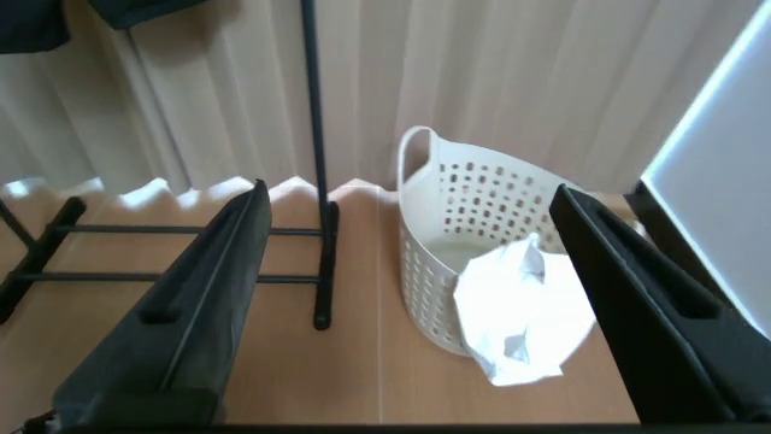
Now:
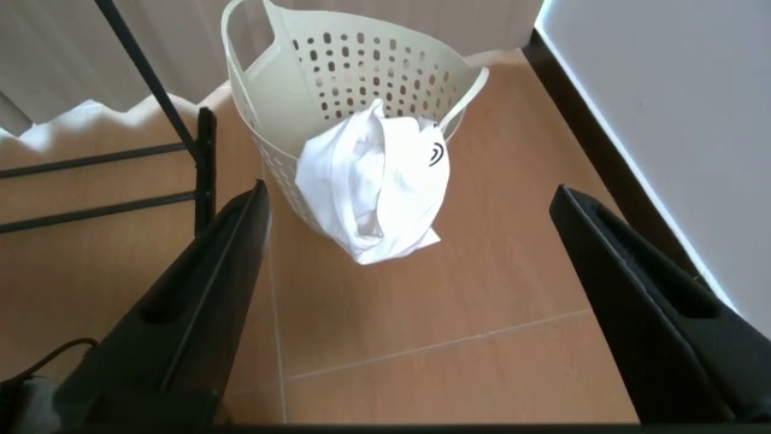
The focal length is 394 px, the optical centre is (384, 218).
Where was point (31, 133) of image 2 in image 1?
[187, 196]
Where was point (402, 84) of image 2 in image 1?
[528, 216]
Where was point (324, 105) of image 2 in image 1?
[448, 220]
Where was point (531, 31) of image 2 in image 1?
[638, 182]
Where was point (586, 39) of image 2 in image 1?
[699, 200]
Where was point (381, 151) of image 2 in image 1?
[538, 280]
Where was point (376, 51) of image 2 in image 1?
[511, 183]
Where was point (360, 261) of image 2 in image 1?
[494, 382]
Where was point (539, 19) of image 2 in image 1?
[646, 174]
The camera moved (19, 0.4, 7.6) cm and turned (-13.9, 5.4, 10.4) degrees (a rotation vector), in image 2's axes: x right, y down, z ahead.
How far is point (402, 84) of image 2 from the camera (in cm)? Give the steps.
Same point in image 1: (528, 216)
Lens distortion: small
With the camera's turn undone = (528, 216) rotated by (13.9, -5.4, -10.4) degrees = (480, 97)
Shift in x = 480 − 402 = 78 px
Pixels from centre = 480 − 384 = 96 px
Depth = (focal length × move right − pixels from centre × move ahead) ÷ shift = (394 × 19 − 96 × 7.6) ÷ 78 = (7486 − 729.6) ÷ 78 = 6756.4 ÷ 78 = 86.6 cm
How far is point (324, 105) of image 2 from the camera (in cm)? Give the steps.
Same point in image 1: (448, 220)
Lens distortion: small
With the camera's turn undone = (448, 220) rotated by (13.9, -5.4, -10.4) degrees = (402, 115)
Shift in x = 402 − 324 = 78 px
Pixels from centre = 402 − 384 = 18 px
Depth = (focal length × move right − pixels from centre × move ahead) ÷ shift = (394 × 19 − 18 × 7.6) ÷ 78 = (7486 − 136.8) ÷ 78 = 7349.2 ÷ 78 = 94.2 cm
